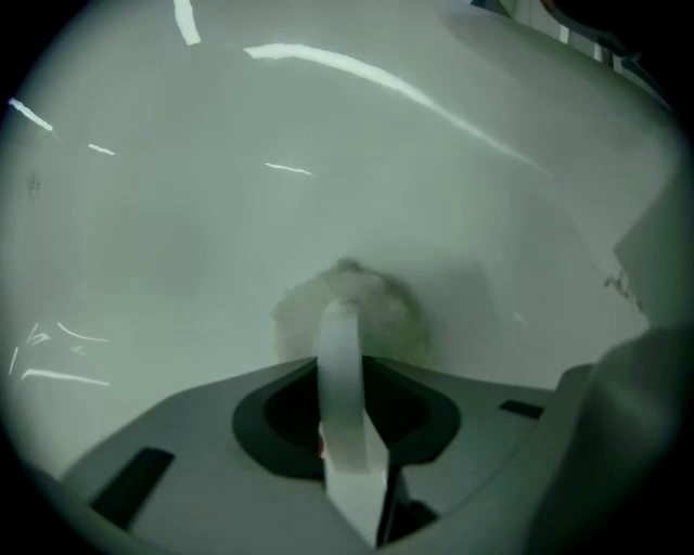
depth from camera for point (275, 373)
2.8 inches.

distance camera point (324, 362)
3.6 inches.

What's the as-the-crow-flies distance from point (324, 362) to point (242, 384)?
1.8 inches.

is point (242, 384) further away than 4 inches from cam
Nope.

